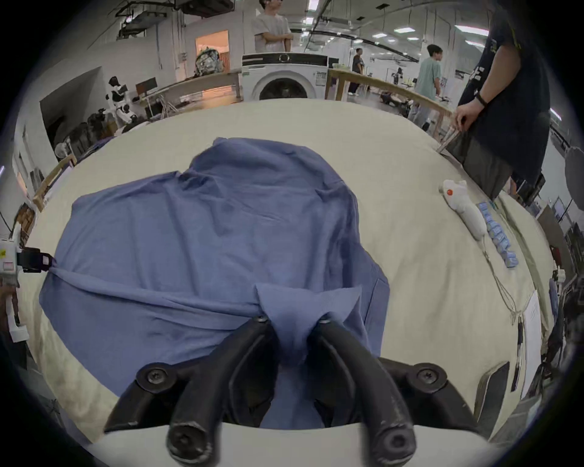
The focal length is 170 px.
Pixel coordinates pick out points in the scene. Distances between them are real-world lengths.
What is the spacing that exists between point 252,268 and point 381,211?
0.174 metres

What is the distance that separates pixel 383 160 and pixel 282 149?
210 mm

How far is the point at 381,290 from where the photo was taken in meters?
0.131

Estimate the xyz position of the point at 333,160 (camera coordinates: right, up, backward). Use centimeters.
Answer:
(7.3, 12.7, -27.7)

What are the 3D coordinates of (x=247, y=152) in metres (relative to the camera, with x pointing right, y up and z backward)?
(-0.057, 0.105, -0.205)

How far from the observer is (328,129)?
14.83 inches

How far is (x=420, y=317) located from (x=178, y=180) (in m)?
0.351

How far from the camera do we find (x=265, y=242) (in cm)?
16.2

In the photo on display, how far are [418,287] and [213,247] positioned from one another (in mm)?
211

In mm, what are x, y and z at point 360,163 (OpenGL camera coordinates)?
(123, 126, -278)

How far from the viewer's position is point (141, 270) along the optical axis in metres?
0.142

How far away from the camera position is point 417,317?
0.127 metres

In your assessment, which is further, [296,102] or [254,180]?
[296,102]

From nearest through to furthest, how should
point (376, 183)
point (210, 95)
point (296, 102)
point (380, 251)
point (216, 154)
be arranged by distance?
point (380, 251), point (216, 154), point (376, 183), point (296, 102), point (210, 95)

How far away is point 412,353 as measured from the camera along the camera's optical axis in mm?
106

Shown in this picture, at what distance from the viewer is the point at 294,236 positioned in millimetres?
173

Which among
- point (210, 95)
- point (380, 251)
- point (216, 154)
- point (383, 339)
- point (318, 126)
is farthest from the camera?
point (210, 95)

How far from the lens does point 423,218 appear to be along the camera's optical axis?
0.204m

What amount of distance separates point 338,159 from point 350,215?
0.154 m

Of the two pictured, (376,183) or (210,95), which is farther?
(210,95)

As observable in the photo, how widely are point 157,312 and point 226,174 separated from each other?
0.182m

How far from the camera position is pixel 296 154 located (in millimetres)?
218
